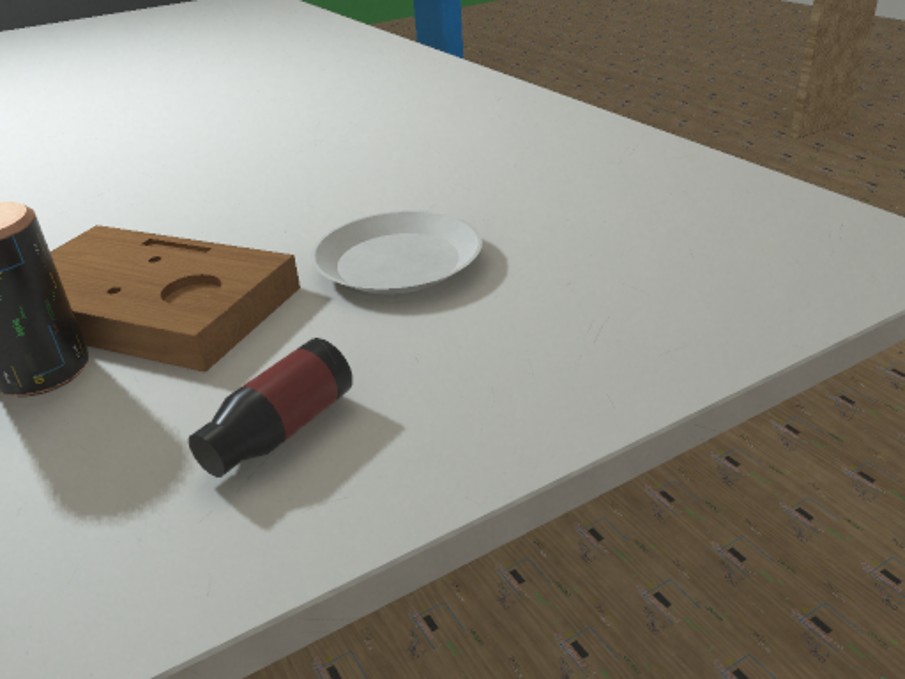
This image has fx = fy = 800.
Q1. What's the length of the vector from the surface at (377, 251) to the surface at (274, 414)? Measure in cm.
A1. 26.5

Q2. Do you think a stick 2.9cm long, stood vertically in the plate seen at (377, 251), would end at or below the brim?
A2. Nope

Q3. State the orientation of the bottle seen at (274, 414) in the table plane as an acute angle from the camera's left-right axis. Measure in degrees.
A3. 55

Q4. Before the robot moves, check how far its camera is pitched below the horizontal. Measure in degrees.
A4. 33

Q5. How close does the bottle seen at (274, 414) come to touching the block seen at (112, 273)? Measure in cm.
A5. 7.5

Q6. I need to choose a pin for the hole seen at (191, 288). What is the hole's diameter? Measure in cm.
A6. 4.6

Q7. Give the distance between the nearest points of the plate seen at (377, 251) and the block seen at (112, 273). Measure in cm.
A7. 1.4

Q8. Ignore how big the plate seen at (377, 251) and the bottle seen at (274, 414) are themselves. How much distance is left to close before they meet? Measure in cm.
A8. 10.2

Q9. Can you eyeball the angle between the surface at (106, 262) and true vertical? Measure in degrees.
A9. 90

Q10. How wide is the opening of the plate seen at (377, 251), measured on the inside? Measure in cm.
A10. 13.9

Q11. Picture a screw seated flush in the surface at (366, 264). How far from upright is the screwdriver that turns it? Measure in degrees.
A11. 0

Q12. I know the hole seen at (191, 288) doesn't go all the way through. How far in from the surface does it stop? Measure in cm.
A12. 0.8

